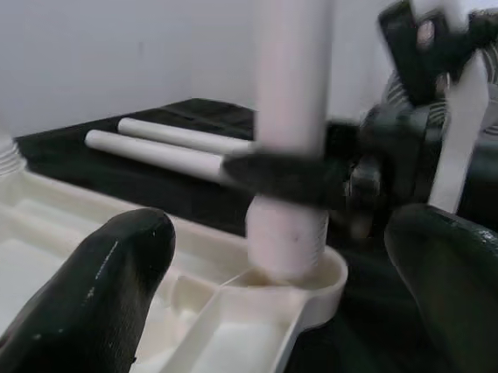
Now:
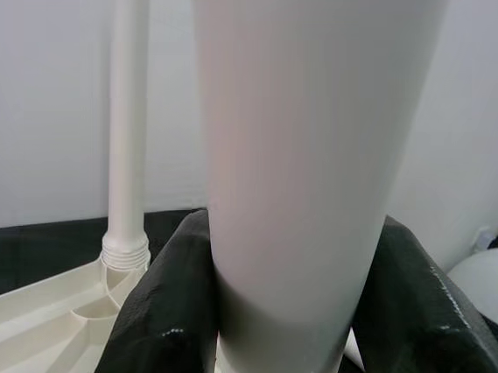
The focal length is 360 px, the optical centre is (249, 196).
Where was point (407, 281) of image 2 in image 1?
on the gripper
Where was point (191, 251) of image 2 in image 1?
on the gripper
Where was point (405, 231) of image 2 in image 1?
on the gripper
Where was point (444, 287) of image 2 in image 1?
on the gripper
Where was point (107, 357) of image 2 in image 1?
on the gripper
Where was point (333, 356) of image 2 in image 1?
on the gripper
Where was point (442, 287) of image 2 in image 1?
on the gripper
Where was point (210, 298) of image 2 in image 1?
on the gripper
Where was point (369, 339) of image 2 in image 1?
on the gripper
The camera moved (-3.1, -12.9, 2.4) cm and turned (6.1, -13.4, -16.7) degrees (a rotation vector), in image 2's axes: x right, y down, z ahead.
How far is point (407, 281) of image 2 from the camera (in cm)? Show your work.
In image 1: it moves with the camera, so can't triangulate
Depth: about 6.0 cm
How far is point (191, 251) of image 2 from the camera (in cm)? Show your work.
In image 1: it moves with the camera, so can't triangulate
Depth: about 6.8 cm
